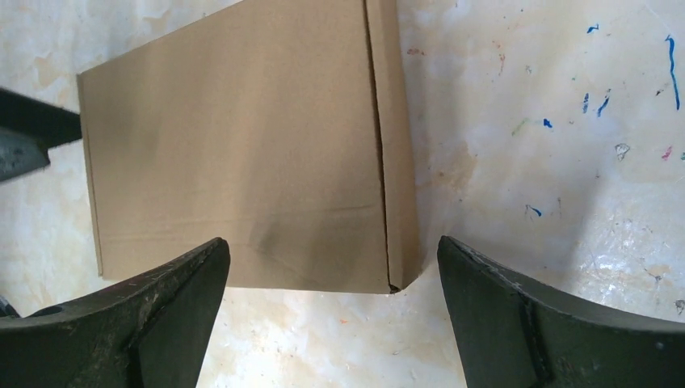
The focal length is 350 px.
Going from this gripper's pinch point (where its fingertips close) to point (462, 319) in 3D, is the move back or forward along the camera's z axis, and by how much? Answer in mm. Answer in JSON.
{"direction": "back", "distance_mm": 28}

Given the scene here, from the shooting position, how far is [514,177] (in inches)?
5.48

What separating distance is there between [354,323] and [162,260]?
0.110 m

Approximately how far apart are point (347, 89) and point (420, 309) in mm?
102

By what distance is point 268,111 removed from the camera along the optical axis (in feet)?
0.501

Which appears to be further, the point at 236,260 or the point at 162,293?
the point at 236,260

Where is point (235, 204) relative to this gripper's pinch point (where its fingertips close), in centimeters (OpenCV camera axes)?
(-4.7, -1.6, 1.6)

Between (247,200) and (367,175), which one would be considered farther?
(247,200)

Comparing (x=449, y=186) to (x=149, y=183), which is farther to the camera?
(x=149, y=183)

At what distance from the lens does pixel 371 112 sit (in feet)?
0.432

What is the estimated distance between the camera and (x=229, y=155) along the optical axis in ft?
0.541

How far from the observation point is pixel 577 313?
73 millimetres

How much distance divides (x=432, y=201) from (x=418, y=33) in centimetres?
7.4

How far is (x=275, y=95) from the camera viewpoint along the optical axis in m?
0.151

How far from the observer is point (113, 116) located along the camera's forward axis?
203 mm

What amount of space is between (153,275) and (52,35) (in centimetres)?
30.8

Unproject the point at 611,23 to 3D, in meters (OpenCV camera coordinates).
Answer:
(0.095, -0.061, 0.122)

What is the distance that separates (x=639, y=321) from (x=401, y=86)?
0.113m

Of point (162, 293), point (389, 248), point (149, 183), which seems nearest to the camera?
point (162, 293)

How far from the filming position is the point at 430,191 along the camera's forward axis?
0.154 metres

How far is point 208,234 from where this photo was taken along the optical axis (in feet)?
0.572

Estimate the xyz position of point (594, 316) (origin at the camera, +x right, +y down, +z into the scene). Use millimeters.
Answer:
(52, 25, 71)

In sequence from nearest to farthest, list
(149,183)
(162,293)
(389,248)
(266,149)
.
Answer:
(162,293) → (389,248) → (266,149) → (149,183)

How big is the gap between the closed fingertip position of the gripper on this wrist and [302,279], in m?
0.020

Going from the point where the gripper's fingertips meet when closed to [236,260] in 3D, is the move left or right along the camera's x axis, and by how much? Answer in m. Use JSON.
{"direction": "left", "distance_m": 0.047}

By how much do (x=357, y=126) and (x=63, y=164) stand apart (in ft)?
0.947

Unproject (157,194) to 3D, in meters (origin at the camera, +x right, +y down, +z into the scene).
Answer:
(-0.101, -0.001, 0.190)
